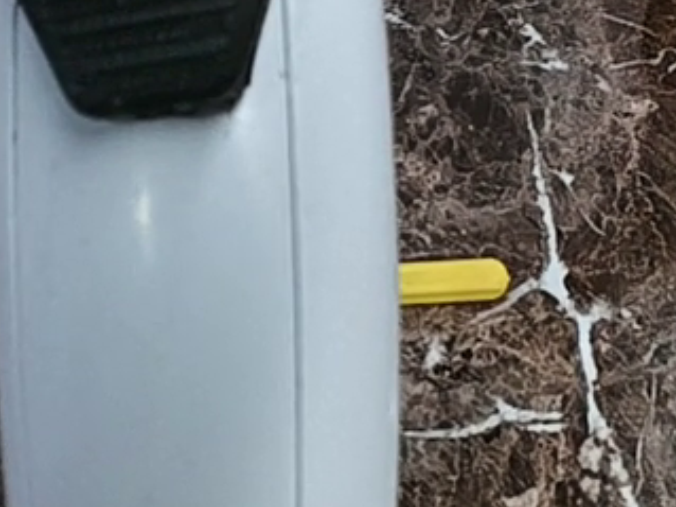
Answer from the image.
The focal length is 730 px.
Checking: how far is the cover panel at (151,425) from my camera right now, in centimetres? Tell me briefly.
It's about 6 centimetres away.
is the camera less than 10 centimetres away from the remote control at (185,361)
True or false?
true
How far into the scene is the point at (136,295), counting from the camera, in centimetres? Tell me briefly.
I'd say 6 centimetres.
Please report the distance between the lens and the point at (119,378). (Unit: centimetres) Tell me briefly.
I'd say 6 centimetres.
